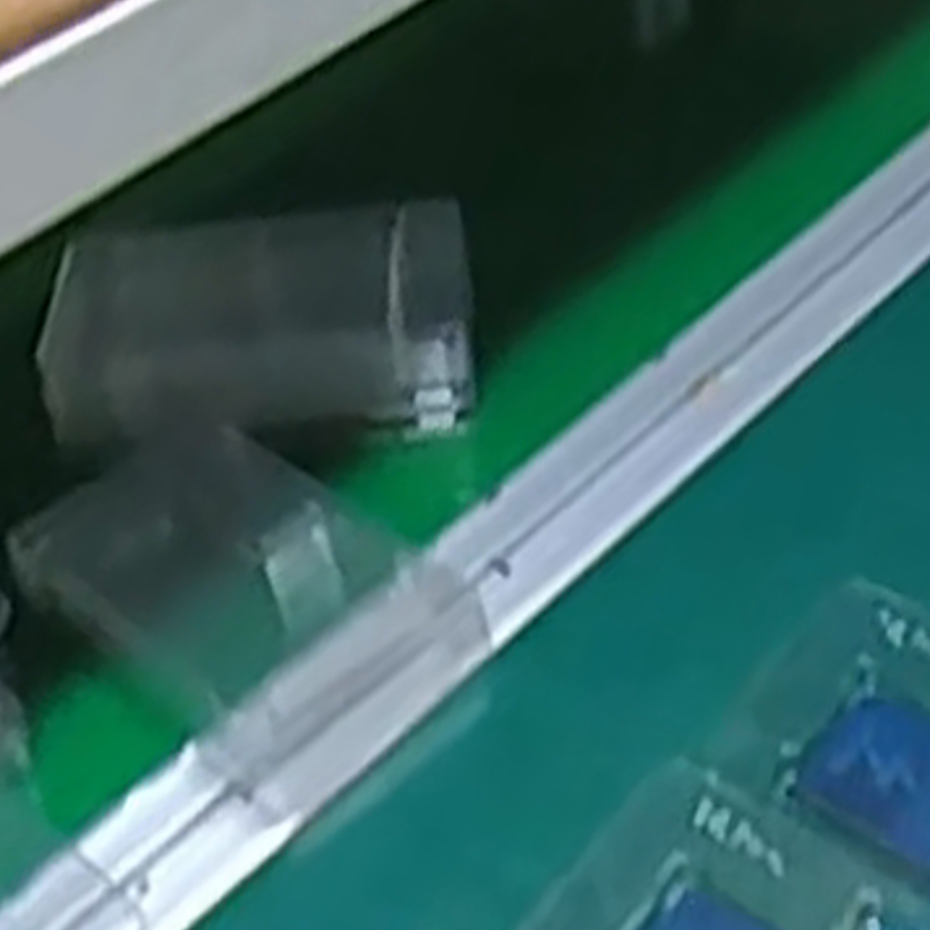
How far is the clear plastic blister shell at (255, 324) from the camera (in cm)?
64.3
